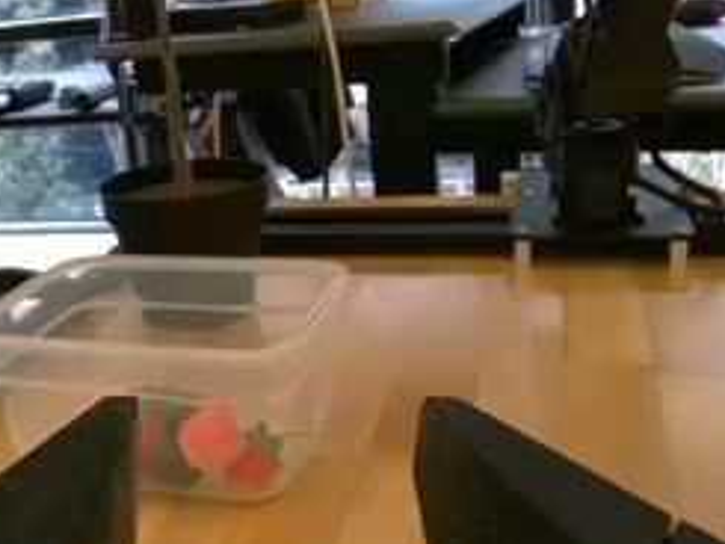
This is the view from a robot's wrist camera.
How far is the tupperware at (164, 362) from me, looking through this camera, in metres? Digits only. 0.413
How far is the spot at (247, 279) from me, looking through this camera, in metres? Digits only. 0.523
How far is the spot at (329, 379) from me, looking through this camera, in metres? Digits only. 0.515
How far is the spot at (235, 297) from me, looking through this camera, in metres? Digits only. 0.528
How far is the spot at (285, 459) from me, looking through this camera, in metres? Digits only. 0.447
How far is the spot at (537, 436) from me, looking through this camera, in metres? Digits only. 0.508
